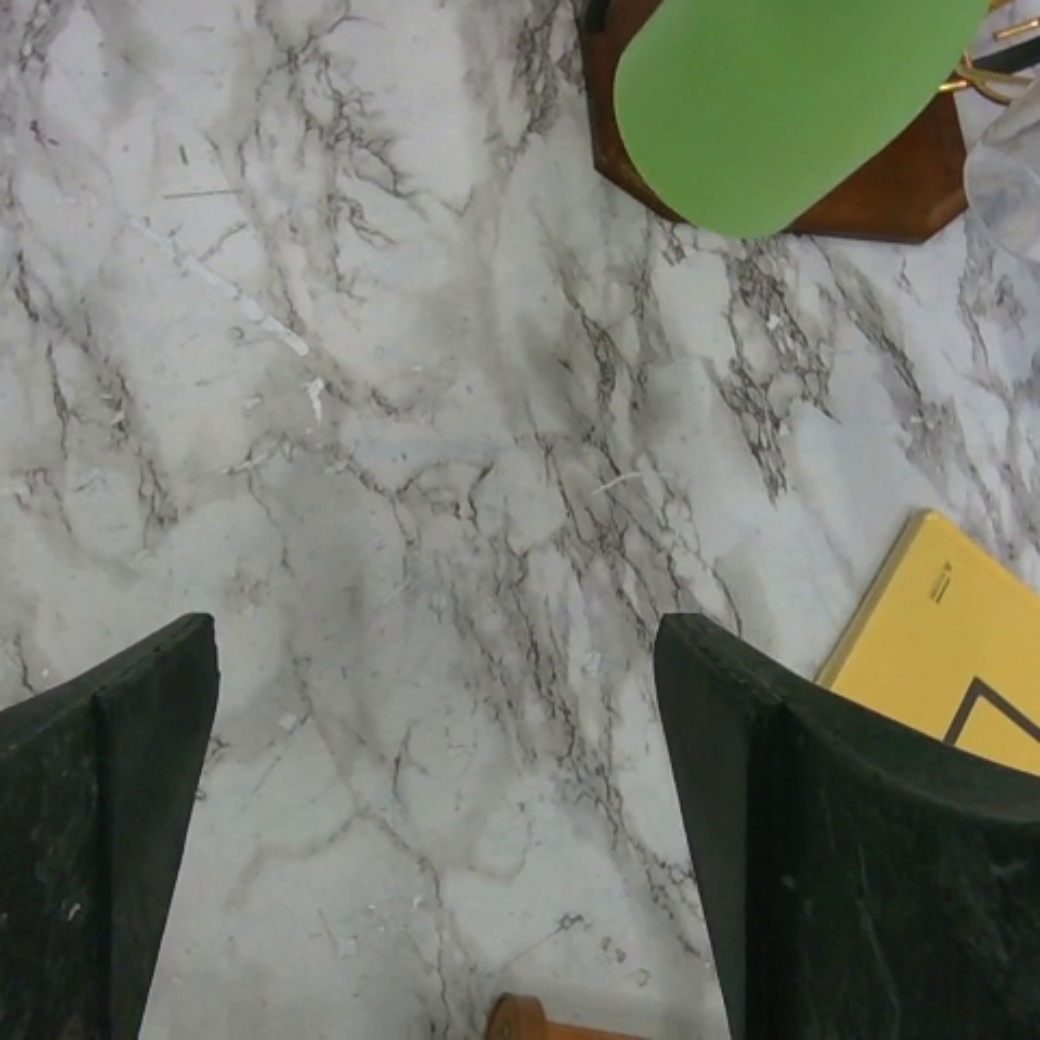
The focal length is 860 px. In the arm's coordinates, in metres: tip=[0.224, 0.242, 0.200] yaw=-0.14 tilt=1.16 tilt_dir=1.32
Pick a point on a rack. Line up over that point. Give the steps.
Rack: at (895, 198)
Where the gripper would land: (333, 698)
Offset right in the picture ≈ 0.273 m
Offset up in the picture ≈ 0.249 m
Picture right, in the arm's axes = (cos(yaw), sin(yaw)) = (cos(-0.14), sin(-0.14)) = (0.990, -0.140)
Picture up, in the arm's axes = (-sin(yaw), cos(yaw)) = (0.140, 0.990)
Move = offset right * picture right + offset up * picture up = 0.273 * (0.990, -0.140) + 0.249 * (0.140, 0.990) = (0.305, 0.208) m
Goal = tip + move = (0.224, 0.242) + (0.305, 0.208) = (0.529, 0.450) m
Length of the move = sqrt(0.305^2 + 0.208^2) = 0.369 m
Already lined up (within 0.02 m)? 0.369 >= 0.02, so no
